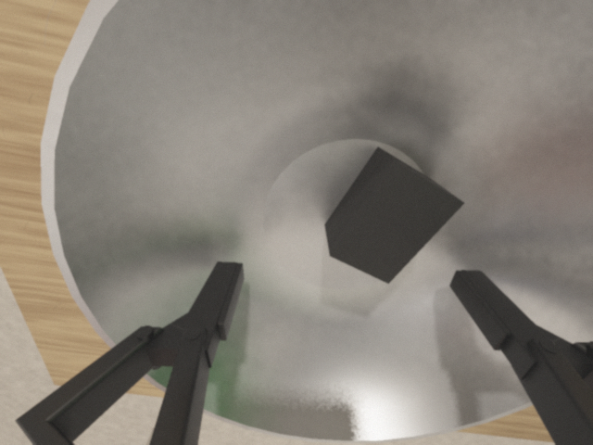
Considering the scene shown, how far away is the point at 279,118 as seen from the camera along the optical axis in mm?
96

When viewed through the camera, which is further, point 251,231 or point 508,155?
point 251,231

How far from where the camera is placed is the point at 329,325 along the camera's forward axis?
145mm

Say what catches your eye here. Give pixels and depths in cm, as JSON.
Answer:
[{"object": "block", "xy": [387, 217], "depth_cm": 9.2}, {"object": "bowl", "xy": [275, 154], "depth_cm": 10.7}]

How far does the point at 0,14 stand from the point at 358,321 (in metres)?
0.197

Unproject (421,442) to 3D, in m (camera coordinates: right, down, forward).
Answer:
(0.972, 1.717, 2.000)

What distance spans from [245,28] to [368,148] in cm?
6.2

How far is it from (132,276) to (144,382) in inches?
5.92

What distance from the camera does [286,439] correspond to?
201.4 cm

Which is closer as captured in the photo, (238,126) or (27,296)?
(238,126)

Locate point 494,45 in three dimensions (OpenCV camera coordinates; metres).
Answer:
(0.055, -0.049, 0.072)

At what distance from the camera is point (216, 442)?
2.055 m

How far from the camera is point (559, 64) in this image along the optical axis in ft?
0.228

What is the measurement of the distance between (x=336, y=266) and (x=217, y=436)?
257.3 cm

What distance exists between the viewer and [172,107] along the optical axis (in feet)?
0.247

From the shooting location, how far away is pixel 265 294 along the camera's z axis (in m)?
0.138

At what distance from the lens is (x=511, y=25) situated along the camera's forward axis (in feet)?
0.216

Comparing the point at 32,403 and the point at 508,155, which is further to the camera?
the point at 32,403
